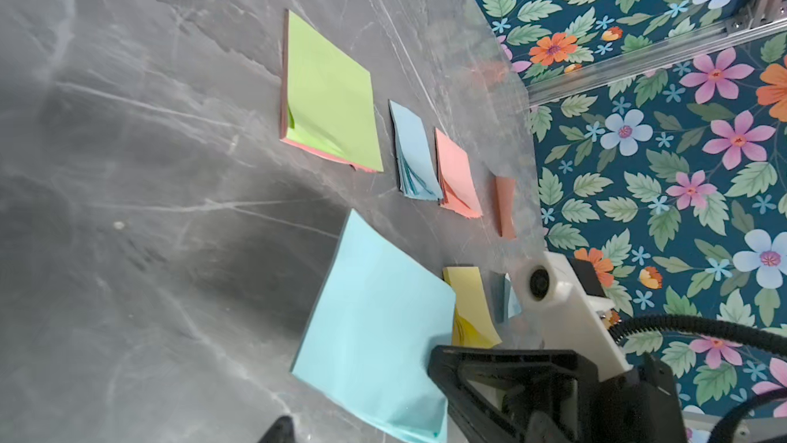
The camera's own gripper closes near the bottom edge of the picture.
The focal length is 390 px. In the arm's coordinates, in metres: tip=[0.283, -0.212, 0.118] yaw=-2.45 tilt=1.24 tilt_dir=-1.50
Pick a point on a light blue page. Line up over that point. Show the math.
Light blue page: pixel (382, 316)
Going straight down, the gripper lands at: (176, 421)
Error right in the picture: about 0.043 m
Error up in the picture: about 0.037 m
Picture right, in the arm's axes = (cos(yaw), sin(yaw)) = (cos(-2.45), sin(-2.45)) = (-0.770, -0.638)
Picture up, in the arm's axes = (-sin(yaw), cos(yaw)) = (0.638, -0.770)
Move = error right * picture right + error up * picture up = 0.043 * (-0.770, -0.638) + 0.037 * (0.638, -0.770) = (-0.010, -0.056) m
New position = tip + move = (0.283, -0.212) + (-0.010, -0.056) = (0.273, -0.268) m
Distance to move = sqrt((-0.010)^2 + (-0.056)^2) = 0.057 m
Lined up already (within 0.02 m)? 0.057 >= 0.02, so no
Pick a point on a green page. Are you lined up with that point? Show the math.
Green page: pixel (332, 121)
Going straight down, the gripper lands at: (176, 421)
Error right in the picture: about 0.048 m
Error up in the picture: about 0.151 m
Picture right, in the arm's axes = (cos(yaw), sin(yaw)) = (cos(-2.45), sin(-2.45)) = (-0.770, -0.638)
Picture up, in the arm's axes = (-sin(yaw), cos(yaw)) = (0.638, -0.770)
Move = error right * picture right + error up * picture up = 0.048 * (-0.770, -0.638) + 0.151 * (0.638, -0.770) = (0.059, -0.147) m
New position = tip + move = (0.283, -0.212) + (0.059, -0.147) = (0.342, -0.359) m
Distance to move = sqrt(0.059^2 + (-0.147)^2) = 0.158 m
Lined up (within 0.02 m)? 0.158 >= 0.02, so no
